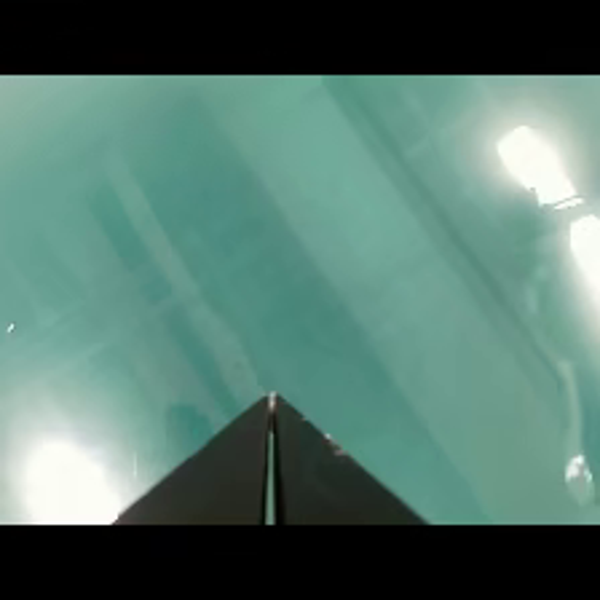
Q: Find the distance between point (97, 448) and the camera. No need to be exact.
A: 43 cm
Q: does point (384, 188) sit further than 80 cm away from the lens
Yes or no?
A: No
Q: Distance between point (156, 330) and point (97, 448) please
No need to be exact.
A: 9 cm
